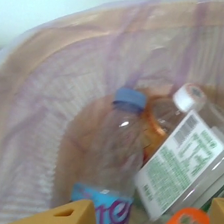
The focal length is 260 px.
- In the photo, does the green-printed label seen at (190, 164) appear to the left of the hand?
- No
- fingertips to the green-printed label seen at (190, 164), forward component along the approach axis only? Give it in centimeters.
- About 10.6cm
